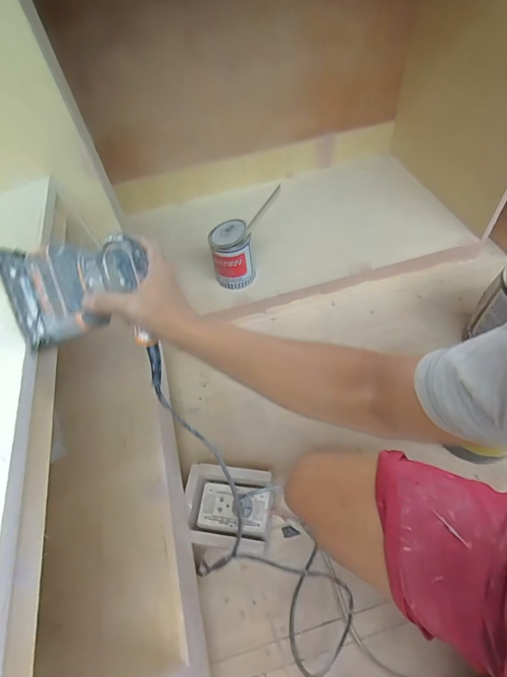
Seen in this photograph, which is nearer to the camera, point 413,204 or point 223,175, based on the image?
point 413,204

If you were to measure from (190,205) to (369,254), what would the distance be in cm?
60.8

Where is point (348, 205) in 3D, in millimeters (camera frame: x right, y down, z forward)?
(275, -382, 1058)

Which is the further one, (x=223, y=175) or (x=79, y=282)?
(x=223, y=175)

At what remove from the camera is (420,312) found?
0.959 metres

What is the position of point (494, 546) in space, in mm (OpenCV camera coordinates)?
(262, 227, 400)

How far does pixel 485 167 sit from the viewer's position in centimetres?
140.4

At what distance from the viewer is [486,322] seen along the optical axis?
79.7cm

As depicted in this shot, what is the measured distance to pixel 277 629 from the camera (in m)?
0.591

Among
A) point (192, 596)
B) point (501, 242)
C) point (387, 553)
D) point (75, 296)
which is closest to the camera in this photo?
point (75, 296)

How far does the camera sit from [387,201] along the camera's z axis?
3.514 ft

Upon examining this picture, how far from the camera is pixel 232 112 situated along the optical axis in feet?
4.375

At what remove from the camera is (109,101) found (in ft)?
3.341

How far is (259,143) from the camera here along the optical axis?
1507 millimetres

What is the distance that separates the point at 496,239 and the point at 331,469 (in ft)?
2.623

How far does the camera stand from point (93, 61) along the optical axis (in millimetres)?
928

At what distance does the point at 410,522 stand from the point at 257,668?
362 mm

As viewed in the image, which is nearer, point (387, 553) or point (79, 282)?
point (79, 282)

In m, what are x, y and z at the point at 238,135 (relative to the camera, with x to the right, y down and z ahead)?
(-0.059, -0.814, 1.471)

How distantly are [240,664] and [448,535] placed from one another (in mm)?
398

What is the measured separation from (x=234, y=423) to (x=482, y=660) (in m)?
0.556

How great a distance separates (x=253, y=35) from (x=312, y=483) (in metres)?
1.097

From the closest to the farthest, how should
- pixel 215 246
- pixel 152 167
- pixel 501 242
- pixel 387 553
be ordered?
1. pixel 387 553
2. pixel 215 246
3. pixel 501 242
4. pixel 152 167
